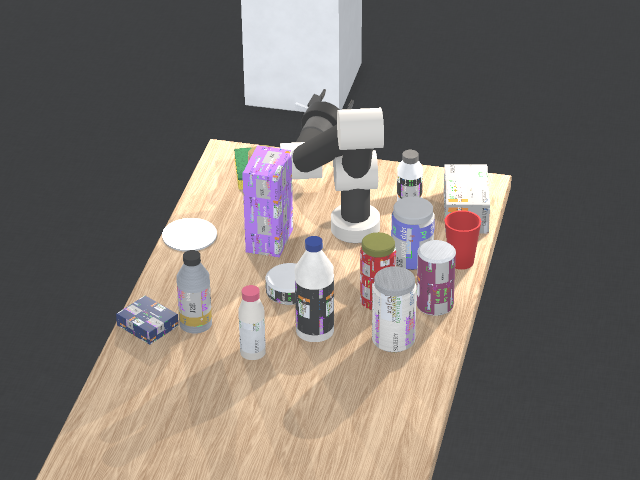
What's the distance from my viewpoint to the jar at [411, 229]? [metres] 3.40m.
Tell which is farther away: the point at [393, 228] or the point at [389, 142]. The point at [389, 142].
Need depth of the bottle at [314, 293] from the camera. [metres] 3.24m.
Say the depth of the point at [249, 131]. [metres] 5.15m.
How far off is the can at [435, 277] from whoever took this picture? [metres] 3.30m.
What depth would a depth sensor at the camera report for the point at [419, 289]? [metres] 3.34m.
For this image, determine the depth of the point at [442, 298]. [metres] 3.33m.
